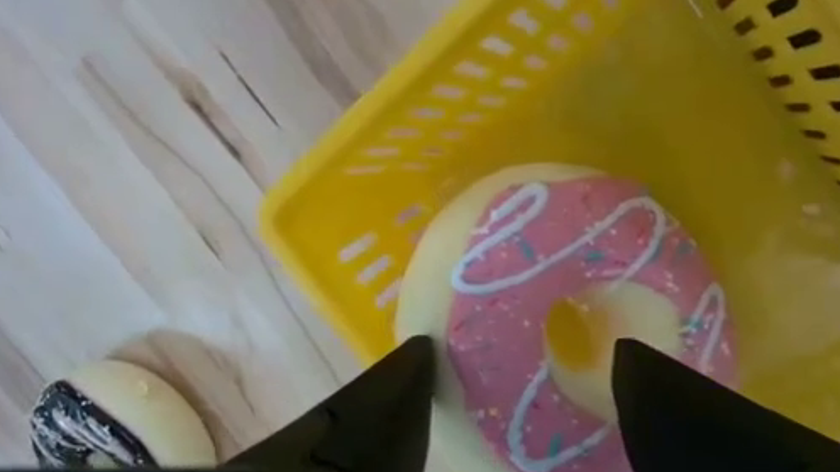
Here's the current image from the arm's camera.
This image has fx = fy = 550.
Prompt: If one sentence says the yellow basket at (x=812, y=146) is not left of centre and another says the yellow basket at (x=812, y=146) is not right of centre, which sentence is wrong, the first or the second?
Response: the second

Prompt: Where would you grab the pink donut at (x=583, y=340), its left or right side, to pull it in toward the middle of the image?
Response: left

